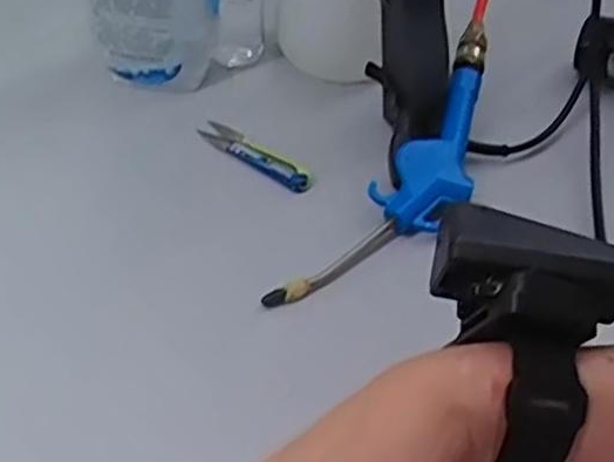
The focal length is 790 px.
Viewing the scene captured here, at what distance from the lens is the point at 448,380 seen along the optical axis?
25.4 cm

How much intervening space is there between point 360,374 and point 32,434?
1.207 feet

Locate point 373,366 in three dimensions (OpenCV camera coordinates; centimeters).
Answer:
(5.9, 12.1, 70.4)

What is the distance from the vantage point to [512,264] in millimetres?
268

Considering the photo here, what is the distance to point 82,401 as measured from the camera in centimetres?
81.8

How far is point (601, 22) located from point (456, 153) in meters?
0.18

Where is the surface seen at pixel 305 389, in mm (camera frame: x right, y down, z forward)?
(-2, 151, 753)

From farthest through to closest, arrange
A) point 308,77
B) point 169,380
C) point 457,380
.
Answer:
point 169,380 > point 308,77 > point 457,380

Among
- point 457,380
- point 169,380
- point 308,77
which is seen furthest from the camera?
point 169,380

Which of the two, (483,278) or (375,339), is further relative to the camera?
(375,339)

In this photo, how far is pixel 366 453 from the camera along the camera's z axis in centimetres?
23.5

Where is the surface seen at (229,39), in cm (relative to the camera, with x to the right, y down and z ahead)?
(-6.7, -16.4, 66.9)

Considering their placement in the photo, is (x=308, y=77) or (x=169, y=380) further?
(x=169, y=380)

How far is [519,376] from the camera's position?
0.26 m

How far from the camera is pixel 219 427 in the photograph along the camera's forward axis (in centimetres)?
79.9

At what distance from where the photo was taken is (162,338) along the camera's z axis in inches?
30.36

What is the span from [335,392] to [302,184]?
0.26 meters

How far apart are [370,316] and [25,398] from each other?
388 millimetres

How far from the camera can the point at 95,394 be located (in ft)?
2.67

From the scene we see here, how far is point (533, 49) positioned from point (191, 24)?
1.039 feet

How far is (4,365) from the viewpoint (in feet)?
2.68

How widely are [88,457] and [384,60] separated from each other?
527 millimetres
